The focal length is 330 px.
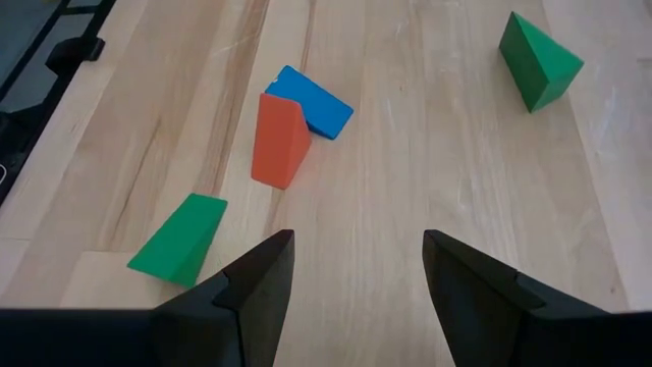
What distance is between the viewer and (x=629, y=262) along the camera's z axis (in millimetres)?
170

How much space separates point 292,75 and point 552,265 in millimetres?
196

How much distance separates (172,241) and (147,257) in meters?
0.02

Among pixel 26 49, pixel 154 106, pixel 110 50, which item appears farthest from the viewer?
pixel 26 49

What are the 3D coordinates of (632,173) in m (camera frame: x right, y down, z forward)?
(0.175, -0.006, 0.189)

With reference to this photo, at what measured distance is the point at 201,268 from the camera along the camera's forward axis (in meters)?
0.20

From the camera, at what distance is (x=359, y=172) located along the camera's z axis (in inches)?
8.57

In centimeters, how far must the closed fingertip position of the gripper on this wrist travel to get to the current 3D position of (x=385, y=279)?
8.6

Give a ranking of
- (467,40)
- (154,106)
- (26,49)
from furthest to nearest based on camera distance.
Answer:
(26,49)
(154,106)
(467,40)

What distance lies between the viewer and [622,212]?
0.18m

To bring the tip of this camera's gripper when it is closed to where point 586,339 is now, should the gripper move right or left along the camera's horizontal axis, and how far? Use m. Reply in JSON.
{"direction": "right", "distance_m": 0.026}

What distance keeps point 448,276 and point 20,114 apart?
38.1cm

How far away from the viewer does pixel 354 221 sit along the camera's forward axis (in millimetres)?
203

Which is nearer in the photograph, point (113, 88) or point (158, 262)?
point (158, 262)

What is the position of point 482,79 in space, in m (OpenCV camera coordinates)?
(0.110, -0.075, 0.235)

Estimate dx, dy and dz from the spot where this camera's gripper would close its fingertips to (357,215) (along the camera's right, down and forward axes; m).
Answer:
(0.007, 0.001, 0.096)

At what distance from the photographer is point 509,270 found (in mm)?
75

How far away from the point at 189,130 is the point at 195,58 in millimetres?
81

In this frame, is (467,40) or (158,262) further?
(467,40)

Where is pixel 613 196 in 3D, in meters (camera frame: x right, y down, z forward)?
(0.161, 0.007, 0.185)

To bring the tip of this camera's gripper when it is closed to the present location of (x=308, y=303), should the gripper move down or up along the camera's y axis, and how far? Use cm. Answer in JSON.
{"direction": "down", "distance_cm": 4.8}

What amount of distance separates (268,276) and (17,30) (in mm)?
2614

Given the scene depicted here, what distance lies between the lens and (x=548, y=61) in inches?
7.82

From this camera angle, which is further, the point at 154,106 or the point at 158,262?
the point at 154,106

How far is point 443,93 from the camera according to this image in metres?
0.23

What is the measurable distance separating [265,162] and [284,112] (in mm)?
37

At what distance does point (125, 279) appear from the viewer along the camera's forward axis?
21.0 centimetres
